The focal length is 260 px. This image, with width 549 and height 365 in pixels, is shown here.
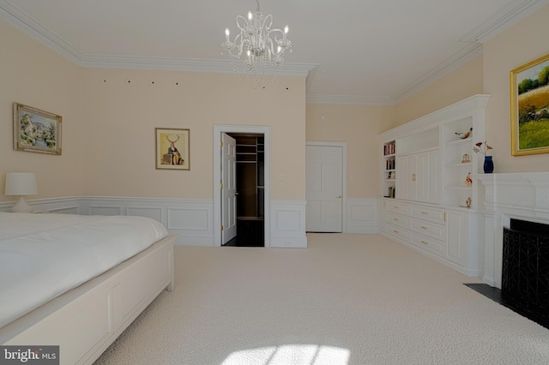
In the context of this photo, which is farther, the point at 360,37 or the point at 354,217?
the point at 354,217

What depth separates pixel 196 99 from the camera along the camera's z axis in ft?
15.2

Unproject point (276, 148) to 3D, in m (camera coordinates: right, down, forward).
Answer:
(0.04, -0.60, 4.67)

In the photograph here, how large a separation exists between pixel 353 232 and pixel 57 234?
5.49 meters

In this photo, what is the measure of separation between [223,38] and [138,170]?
2633 mm

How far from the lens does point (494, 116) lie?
127 inches

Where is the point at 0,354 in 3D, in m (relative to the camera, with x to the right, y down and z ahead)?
(-1.07, 0.67, 1.03)

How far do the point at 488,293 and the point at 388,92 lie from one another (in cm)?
428

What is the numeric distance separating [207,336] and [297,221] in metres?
2.87

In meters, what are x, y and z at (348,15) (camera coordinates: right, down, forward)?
(0.89, -2.01, 3.16)

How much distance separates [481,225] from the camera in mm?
3375

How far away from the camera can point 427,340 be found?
1.98m

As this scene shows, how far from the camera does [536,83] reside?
8.90 ft

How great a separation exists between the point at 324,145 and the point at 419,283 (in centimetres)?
366

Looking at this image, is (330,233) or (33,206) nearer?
(33,206)

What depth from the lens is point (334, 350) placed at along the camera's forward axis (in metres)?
1.86

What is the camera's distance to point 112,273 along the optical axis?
1720 millimetres

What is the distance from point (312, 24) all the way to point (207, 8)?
1.30 m

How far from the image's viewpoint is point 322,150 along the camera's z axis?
20.0 ft

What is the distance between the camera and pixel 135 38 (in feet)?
12.4

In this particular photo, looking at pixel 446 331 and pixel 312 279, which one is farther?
pixel 312 279

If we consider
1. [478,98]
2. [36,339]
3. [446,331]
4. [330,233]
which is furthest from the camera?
[330,233]

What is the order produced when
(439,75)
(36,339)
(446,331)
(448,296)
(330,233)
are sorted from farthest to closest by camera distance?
(330,233) → (439,75) → (448,296) → (446,331) → (36,339)
